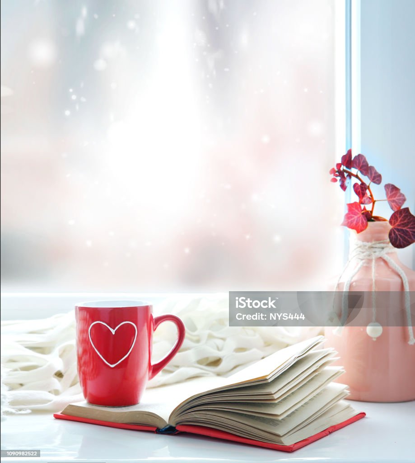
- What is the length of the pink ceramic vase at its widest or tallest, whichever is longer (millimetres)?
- 195 millimeters
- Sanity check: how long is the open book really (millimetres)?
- 268 millimeters
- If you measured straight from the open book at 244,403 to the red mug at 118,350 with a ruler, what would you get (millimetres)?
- 138 millimeters
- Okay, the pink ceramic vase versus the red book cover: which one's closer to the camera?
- the red book cover
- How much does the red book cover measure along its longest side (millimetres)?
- 278 millimeters
